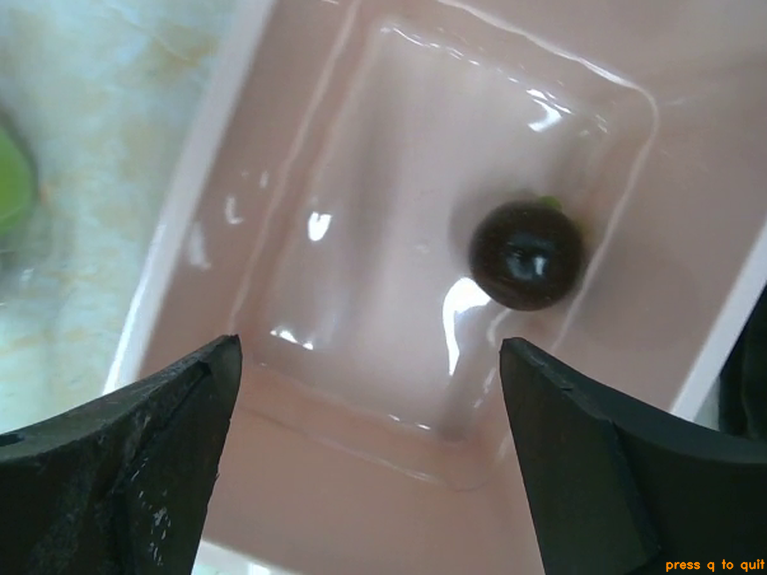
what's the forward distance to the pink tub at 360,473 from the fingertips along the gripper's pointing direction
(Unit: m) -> about 0.015 m
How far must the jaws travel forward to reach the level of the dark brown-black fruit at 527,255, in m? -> about 0.099 m
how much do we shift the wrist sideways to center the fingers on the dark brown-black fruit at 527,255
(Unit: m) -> right by 0.081 m
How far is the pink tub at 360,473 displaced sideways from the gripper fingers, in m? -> left by 0.010 m
